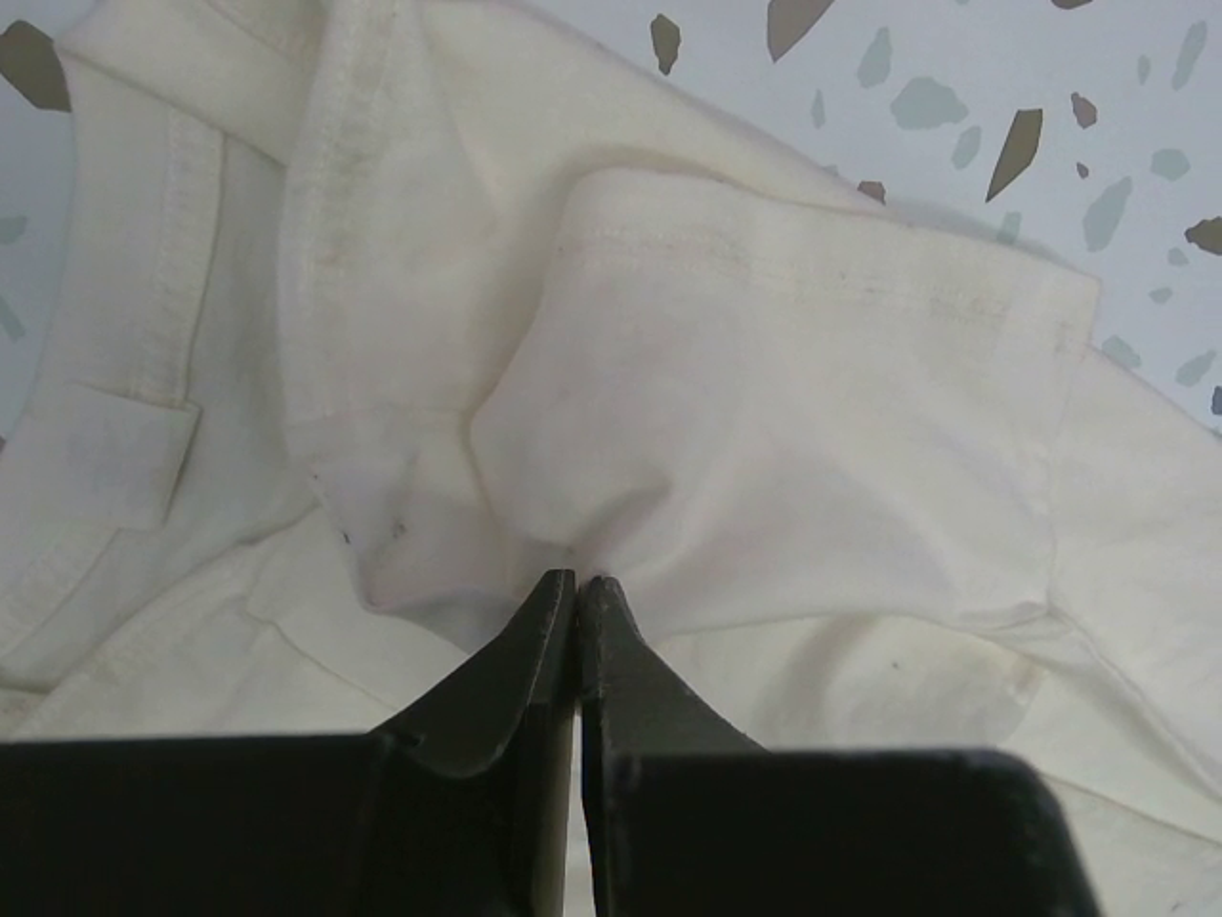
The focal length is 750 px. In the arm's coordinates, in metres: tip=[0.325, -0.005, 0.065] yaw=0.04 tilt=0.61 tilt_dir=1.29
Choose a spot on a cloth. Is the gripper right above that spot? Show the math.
Cloth: pixel (447, 285)
Spot straight below the gripper: (564, 545)
Offset right in the picture ~ -0.023 m
Offset up in the picture ~ 0.057 m
Picture right, in the arm's axes = (cos(yaw), sin(yaw)) = (cos(0.04), sin(0.04)) = (0.999, 0.040)
Picture up, in the arm's axes = (-sin(yaw), cos(yaw)) = (-0.040, 0.999)
Move = offset right * picture right + offset up * picture up = -0.023 * (0.999, 0.040) + 0.057 * (-0.040, 0.999) = (-0.025, 0.056) m
New position = tip + move = (0.325, -0.005) + (-0.025, 0.056) = (0.300, 0.051) m
Length of the move = sqrt((-0.025)**2 + 0.056**2) = 0.061 m
Lined up (within 0.02 m)? 0.061 >= 0.02, so no
